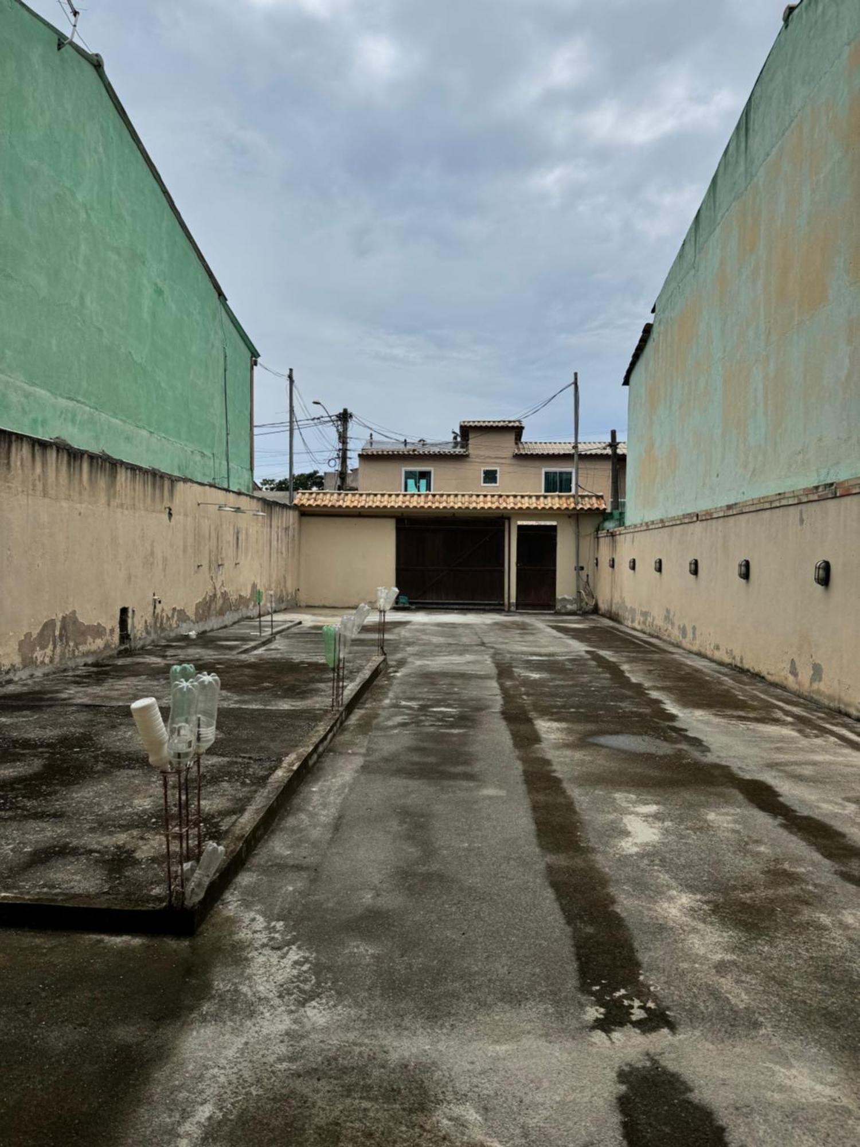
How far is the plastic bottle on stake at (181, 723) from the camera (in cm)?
324.4
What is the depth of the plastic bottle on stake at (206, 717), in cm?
338.9
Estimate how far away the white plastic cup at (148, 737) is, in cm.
310.4
